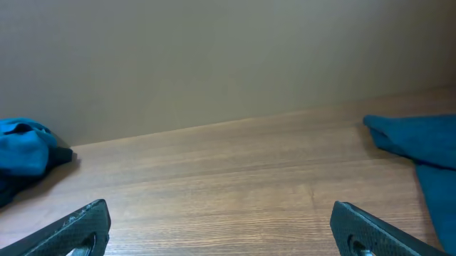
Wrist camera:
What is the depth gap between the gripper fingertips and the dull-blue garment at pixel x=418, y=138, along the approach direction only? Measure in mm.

Approx. 232 mm.

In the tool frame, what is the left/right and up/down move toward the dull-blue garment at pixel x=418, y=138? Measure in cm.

Right 28.4 cm, down 8.4 cm.

